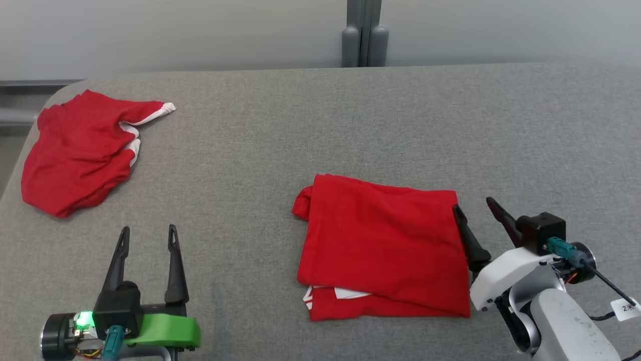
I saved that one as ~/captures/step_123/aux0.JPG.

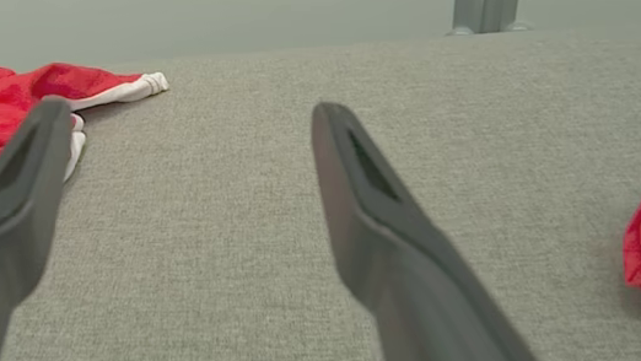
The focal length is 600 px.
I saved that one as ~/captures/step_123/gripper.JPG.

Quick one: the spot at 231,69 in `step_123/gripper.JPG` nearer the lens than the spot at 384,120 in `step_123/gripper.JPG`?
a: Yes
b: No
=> b
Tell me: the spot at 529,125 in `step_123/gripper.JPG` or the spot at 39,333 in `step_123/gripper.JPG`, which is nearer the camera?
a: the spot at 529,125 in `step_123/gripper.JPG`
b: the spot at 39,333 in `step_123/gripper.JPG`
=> b
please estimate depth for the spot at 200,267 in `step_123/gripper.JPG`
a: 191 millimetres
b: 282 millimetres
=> b
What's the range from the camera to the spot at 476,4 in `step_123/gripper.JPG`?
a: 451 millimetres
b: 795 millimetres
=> b
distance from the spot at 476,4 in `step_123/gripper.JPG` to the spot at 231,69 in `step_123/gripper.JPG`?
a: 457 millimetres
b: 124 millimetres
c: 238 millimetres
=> a
